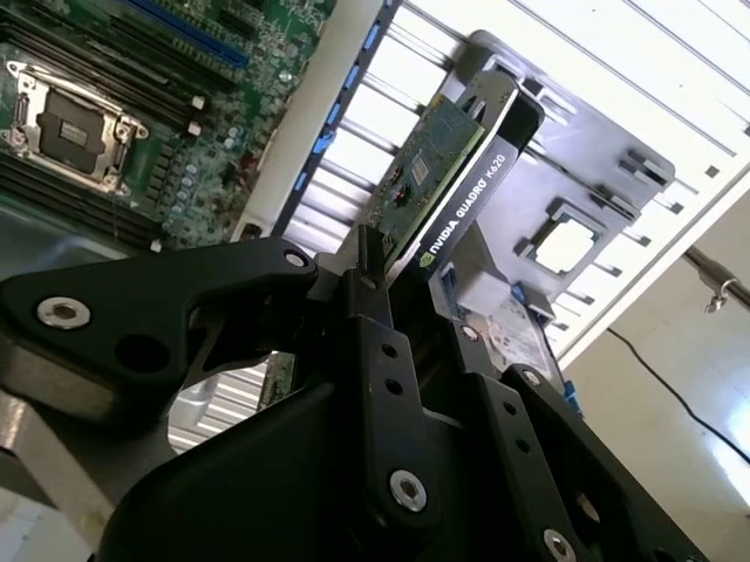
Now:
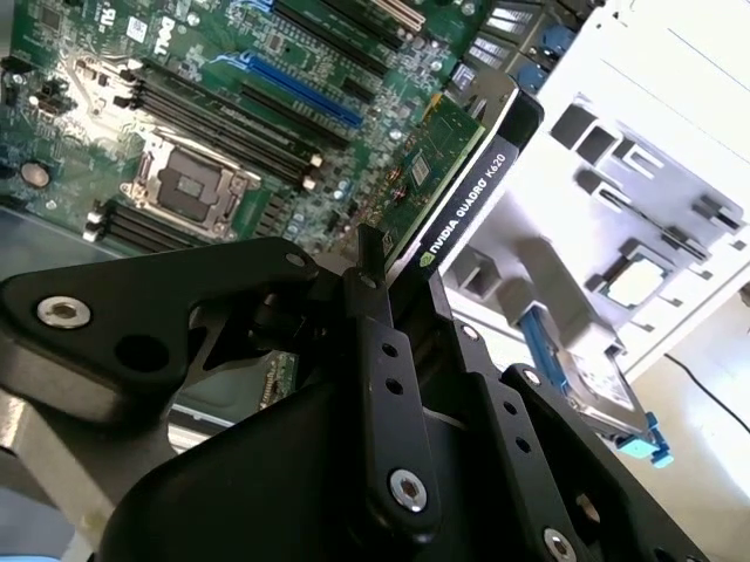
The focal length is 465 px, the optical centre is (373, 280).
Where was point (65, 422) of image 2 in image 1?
on the gripper
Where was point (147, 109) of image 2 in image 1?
[14, 44]
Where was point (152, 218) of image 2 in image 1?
[39, 169]
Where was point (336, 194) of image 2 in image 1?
[228, 143]
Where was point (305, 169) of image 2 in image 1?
[190, 113]
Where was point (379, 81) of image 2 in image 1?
[260, 15]
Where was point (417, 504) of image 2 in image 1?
on the gripper
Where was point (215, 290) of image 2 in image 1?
on the gripper
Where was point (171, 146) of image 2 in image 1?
[46, 87]
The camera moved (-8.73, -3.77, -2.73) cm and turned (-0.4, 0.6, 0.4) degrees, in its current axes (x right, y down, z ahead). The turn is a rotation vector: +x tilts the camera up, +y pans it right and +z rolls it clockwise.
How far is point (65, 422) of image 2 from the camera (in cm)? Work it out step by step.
Same point in image 1: it moves with the camera, so can't triangulate
Depth ≈ 6.3 cm
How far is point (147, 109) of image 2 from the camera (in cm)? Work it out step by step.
Same point in image 1: (14, 44)
Lens distortion: small
With the camera's turn undone = (14, 44) rotated by (0.4, -0.6, -0.4) degrees = (3, 40)
Disparity in x = 3 − 147 = -144 px
Pixels from centre = 3 − 373 = -370 px
Depth = (focal length × move right − pixels from centre × move ahead) / disparity = (465 × (-8.73) − (-370) × (-2.73)) / (-144) = (-4059.45 − 1010.1) / (-144) = -5069.55 / (-144) = 35.2 cm
